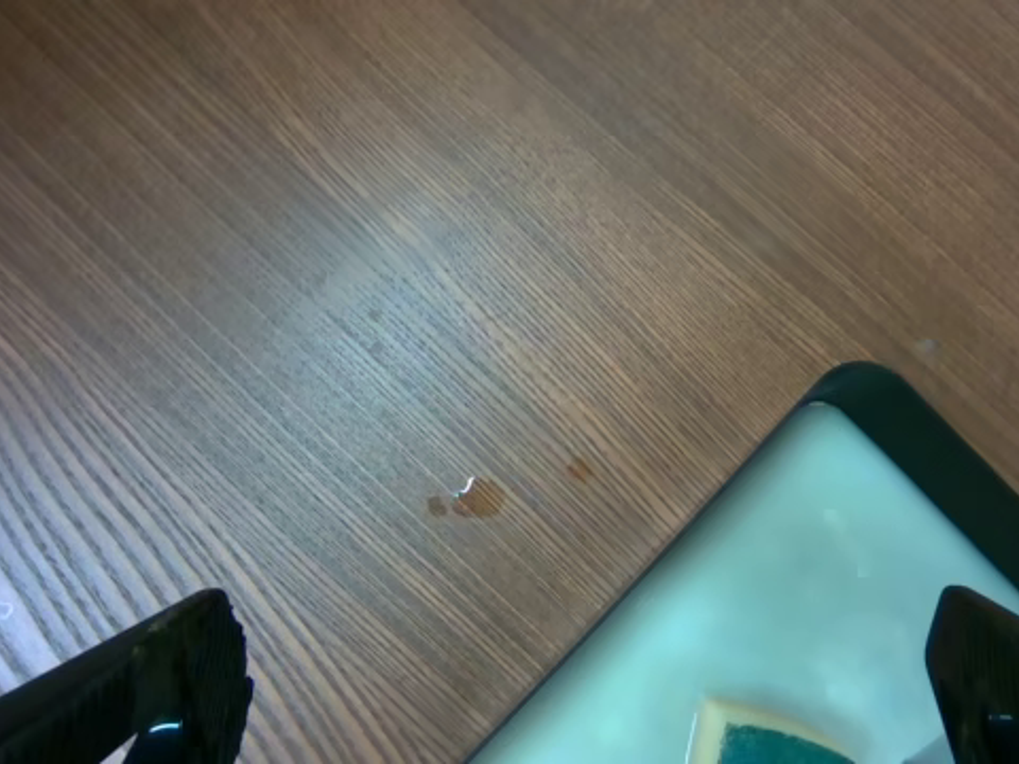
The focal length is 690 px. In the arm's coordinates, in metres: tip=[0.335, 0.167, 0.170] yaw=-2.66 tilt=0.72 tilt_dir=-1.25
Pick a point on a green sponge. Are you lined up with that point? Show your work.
Green sponge: pixel (748, 733)
Going straight down, the gripper lands at: (520, 584)
Error right in the image ≈ 0.079 m
Error up in the image ≈ -0.049 m
Image right, in the arm's axes = (cos(yaw), sin(yaw)) = (cos(-2.66), sin(-2.66)) = (-0.886, -0.463)
Image up, in the arm's axes = (-sin(yaw), cos(yaw)) = (0.463, -0.886)
Move = error right * image right + error up * image up = 0.079 * (-0.886, -0.463) + (-0.049) * (0.463, -0.886) = (-0.093, 0.007) m
Goal = tip + move = (0.335, 0.167) + (-0.093, 0.007) = (0.242, 0.174) m
Distance to move = sqrt((-0.093)^2 + 0.007^2) = 0.093 m
Lined up (within 0.02 m)? 0.093 >= 0.02, so no
